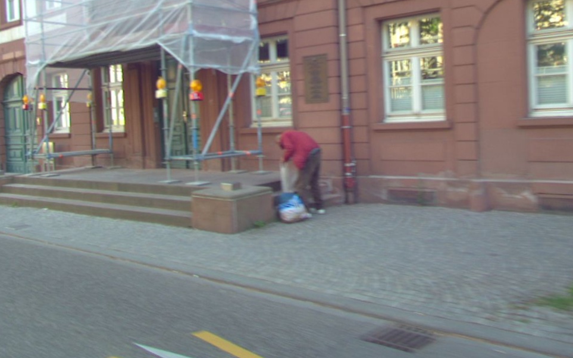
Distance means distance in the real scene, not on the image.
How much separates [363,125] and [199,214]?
10.5 ft

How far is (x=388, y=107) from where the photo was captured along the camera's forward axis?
990 cm

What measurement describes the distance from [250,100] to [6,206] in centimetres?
567

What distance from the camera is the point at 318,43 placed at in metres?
10.1

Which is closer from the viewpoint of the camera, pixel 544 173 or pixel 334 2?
pixel 544 173

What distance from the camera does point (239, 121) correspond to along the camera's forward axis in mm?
11563

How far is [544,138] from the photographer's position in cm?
814

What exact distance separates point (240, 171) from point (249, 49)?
2.34 m

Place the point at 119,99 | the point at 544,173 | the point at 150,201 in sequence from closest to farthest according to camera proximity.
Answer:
the point at 544,173, the point at 150,201, the point at 119,99

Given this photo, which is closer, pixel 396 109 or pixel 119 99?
pixel 396 109

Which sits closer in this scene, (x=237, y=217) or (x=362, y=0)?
(x=237, y=217)

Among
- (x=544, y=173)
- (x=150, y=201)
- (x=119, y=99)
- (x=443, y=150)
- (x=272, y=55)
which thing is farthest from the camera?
(x=119, y=99)

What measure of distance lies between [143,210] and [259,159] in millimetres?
2586

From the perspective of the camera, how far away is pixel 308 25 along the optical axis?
10.2m

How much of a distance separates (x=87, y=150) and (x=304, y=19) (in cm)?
760

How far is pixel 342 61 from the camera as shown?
9.92 m

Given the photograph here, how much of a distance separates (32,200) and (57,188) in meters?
0.52

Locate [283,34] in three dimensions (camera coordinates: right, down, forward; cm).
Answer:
(-4, -258, 1071)

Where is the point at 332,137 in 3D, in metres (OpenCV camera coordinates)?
(0.79, -0.69, 10.12)

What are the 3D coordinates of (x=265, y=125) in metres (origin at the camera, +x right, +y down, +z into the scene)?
(-0.39, -0.99, 11.26)

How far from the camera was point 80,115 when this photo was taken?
50.0ft

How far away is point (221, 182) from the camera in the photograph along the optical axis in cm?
1014

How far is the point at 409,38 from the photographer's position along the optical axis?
394 inches
